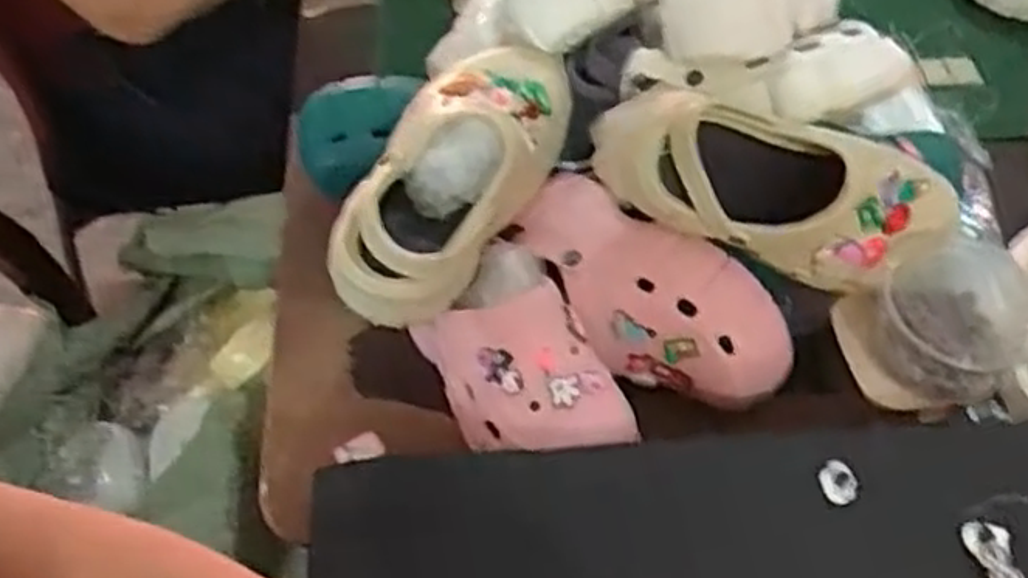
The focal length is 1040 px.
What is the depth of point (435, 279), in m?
0.760
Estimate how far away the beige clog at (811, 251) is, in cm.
79.9
